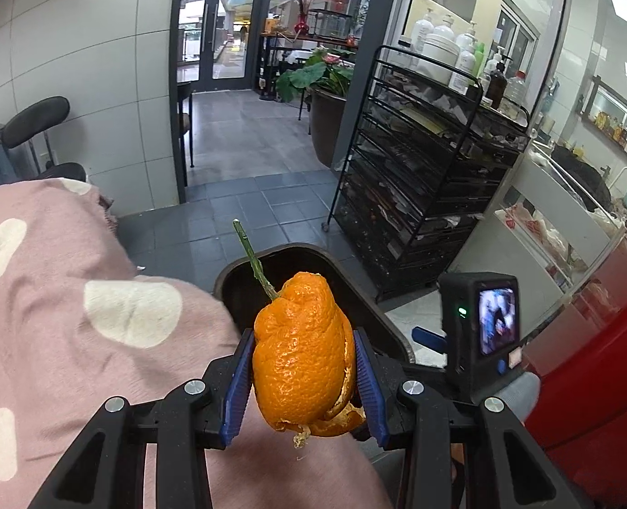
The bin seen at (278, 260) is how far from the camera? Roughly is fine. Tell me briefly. Measured from the camera, the bin seen at (278, 260) is 47cm away.
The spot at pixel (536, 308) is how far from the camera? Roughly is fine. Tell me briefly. Measured from the camera, the spot at pixel (536, 308) is 80cm away.
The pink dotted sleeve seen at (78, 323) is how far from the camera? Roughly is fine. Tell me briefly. Measured from the camera, the pink dotted sleeve seen at (78, 323) is 12cm away.
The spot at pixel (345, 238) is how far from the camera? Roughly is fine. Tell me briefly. Measured from the camera, the spot at pixel (345, 238) is 133cm away.
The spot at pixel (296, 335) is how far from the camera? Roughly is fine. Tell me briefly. Measured from the camera, the spot at pixel (296, 335) is 10cm away.
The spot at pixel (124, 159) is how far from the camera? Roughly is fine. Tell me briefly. Measured from the camera, the spot at pixel (124, 159) is 99cm away.
